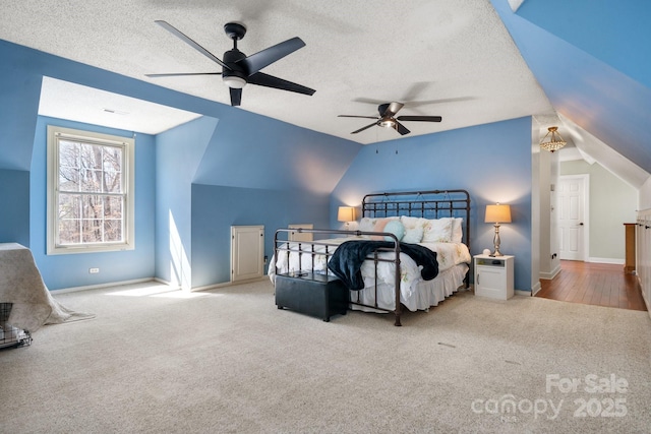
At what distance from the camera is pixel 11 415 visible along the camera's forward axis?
6.45 ft

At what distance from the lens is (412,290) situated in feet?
11.5

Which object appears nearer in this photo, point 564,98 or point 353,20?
point 353,20

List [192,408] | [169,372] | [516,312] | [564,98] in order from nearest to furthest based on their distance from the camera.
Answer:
[192,408] → [169,372] → [564,98] → [516,312]

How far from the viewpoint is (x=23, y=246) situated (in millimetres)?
3439

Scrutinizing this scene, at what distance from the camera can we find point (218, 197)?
5516mm

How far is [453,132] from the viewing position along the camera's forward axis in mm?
5605

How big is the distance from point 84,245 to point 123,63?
322 cm

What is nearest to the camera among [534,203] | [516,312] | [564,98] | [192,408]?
[192,408]

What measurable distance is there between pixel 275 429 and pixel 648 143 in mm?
3508

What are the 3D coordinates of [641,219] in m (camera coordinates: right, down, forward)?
(4.61, 0.03, 4.90)

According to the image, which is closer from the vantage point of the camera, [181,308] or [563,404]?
[563,404]

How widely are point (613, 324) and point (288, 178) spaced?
5019 millimetres

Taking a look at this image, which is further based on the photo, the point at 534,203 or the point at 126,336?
the point at 534,203

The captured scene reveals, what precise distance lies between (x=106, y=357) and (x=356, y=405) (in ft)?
6.99

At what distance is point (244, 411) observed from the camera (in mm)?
2000

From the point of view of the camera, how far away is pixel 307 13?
2416 millimetres

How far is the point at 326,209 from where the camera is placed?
24.3ft

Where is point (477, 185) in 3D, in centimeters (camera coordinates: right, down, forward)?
(243, -50, 535)

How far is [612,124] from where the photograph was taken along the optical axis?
291 centimetres

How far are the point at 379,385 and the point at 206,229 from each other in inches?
154

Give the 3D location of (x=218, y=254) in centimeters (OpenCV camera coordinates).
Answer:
(-175, 61, 548)

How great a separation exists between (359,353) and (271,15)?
2725 mm
